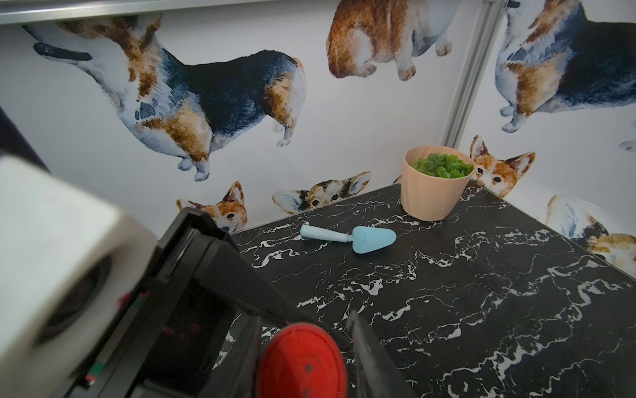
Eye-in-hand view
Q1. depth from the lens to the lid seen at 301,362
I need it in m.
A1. About 0.08 metres

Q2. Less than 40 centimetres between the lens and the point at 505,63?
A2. No

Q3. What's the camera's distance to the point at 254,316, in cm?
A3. About 9 centimetres

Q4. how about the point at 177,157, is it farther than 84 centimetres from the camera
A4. No

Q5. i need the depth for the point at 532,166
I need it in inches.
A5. About 20 inches

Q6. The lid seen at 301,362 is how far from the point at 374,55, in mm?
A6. About 523 millimetres

